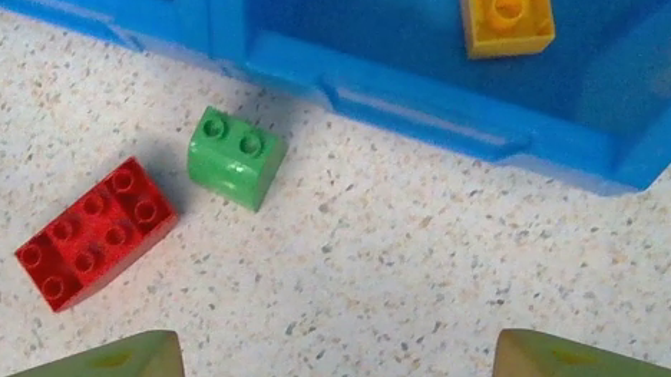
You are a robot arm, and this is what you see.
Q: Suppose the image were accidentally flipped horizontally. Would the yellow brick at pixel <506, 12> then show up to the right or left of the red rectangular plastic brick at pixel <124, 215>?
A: Left
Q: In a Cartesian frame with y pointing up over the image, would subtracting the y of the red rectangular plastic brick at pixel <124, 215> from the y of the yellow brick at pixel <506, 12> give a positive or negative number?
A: Positive
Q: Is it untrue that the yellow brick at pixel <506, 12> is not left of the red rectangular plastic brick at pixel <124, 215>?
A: No
